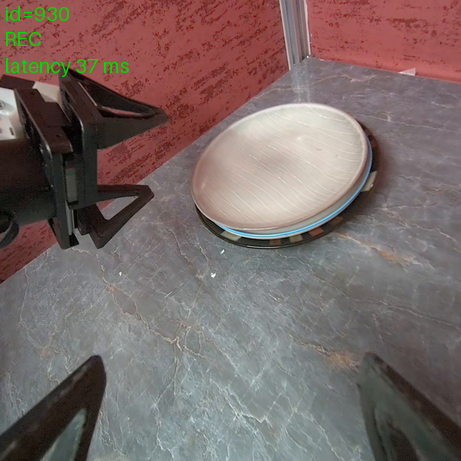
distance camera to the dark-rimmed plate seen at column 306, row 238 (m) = 0.249
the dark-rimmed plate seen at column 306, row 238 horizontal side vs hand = right
